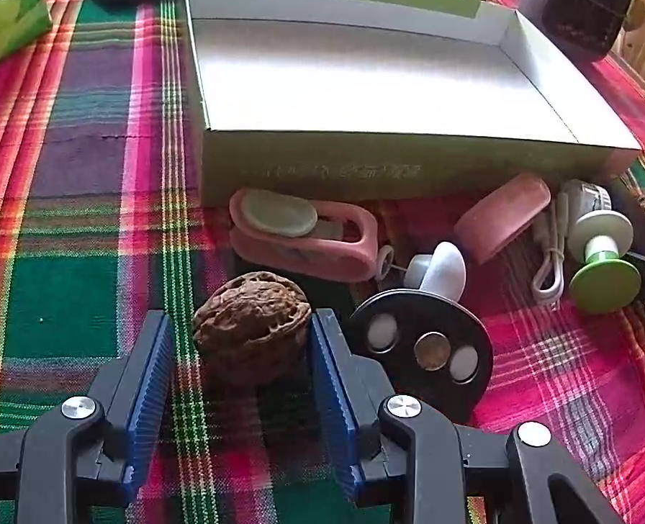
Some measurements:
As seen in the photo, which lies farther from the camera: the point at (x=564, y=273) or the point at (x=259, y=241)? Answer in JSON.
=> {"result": "point at (x=564, y=273)"}
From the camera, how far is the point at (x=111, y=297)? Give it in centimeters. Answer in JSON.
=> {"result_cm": 12.6}
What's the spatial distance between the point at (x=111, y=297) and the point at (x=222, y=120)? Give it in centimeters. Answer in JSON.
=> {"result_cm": 9.2}
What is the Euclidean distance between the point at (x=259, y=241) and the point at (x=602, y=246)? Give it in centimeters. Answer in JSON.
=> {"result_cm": 14.5}
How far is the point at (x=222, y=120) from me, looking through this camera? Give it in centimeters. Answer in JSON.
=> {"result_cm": 17.7}
